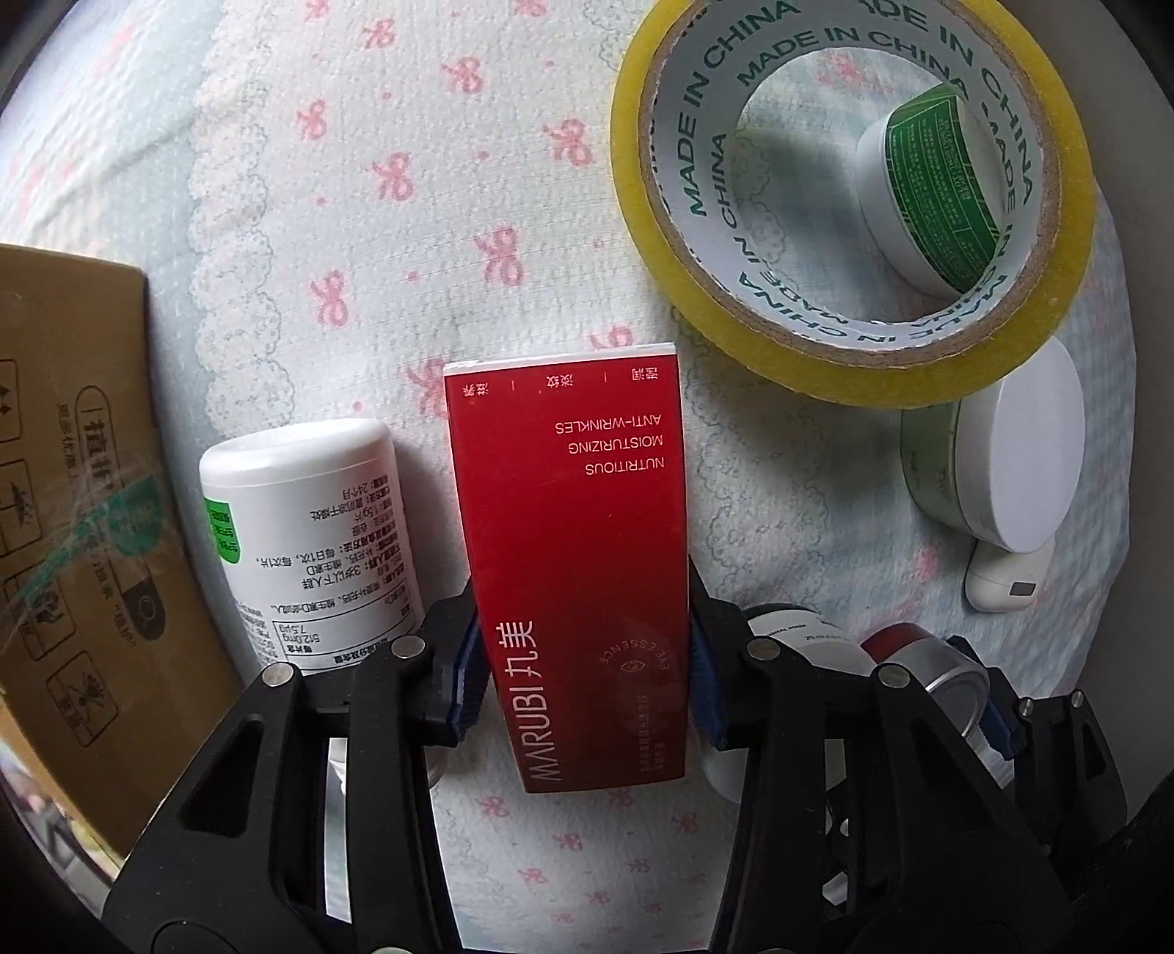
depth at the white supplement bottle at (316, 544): 75 mm
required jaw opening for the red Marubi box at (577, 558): 41 mm
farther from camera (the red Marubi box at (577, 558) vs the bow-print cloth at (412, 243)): the bow-print cloth
